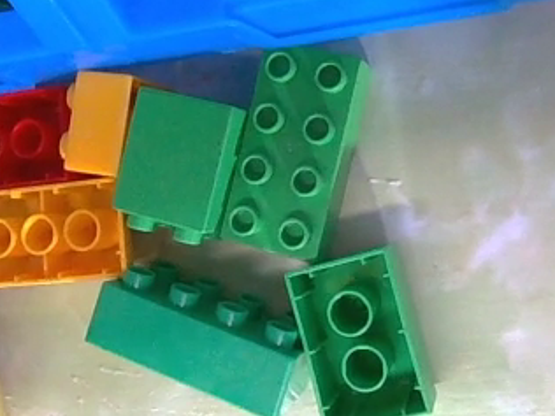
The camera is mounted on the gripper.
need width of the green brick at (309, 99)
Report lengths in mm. 33 mm
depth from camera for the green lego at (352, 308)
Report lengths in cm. That's 20.5 cm.
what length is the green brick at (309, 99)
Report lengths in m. About 0.063 m.
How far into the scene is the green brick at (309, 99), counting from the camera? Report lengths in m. It's about 0.208 m away.
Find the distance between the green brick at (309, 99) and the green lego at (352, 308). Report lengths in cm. About 6.4 cm apart.
